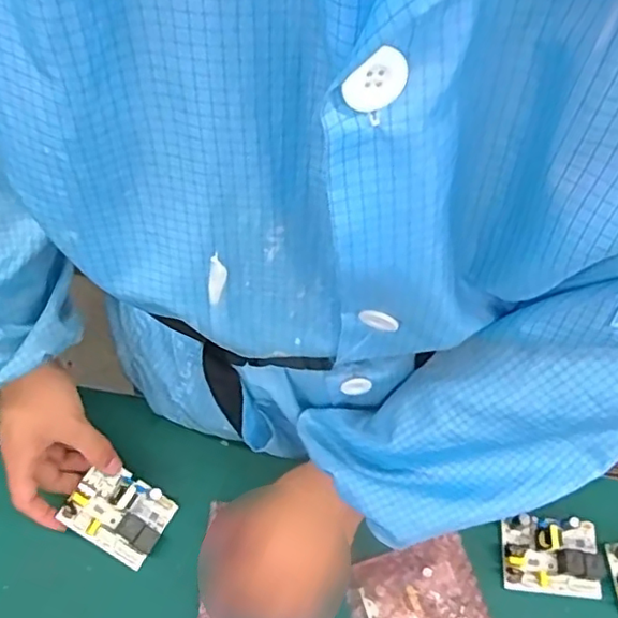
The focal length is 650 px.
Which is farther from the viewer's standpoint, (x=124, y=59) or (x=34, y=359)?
(x=34, y=359)

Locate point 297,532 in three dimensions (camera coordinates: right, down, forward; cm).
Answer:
(-0.9, 16.7, 46.6)

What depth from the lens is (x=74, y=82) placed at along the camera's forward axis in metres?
0.224

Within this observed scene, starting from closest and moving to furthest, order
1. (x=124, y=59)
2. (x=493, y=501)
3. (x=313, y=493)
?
(x=124, y=59) < (x=493, y=501) < (x=313, y=493)

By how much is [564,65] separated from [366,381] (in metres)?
0.237

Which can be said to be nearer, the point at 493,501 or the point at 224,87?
the point at 224,87

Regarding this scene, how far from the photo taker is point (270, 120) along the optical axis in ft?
0.829

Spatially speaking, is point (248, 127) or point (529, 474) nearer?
point (248, 127)

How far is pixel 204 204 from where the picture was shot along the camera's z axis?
27.7cm

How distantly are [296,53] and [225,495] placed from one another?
41.0cm

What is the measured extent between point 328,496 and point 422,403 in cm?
12.1

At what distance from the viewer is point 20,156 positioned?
25.9cm

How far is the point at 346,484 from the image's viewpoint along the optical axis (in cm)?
40.9

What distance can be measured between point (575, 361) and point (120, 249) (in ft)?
0.780

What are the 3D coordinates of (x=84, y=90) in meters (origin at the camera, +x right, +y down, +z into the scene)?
(-0.078, -0.075, 0.230)

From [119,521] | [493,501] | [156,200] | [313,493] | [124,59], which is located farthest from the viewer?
[119,521]

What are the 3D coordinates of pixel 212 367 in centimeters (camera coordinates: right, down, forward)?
(-6.7, 4.2, 44.3)

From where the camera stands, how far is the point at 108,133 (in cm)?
24.9

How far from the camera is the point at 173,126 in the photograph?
0.836ft

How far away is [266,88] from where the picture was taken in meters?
0.243

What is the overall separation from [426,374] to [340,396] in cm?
6.3

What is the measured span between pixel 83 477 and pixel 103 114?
36.3 cm

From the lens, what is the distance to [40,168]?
0.851 feet
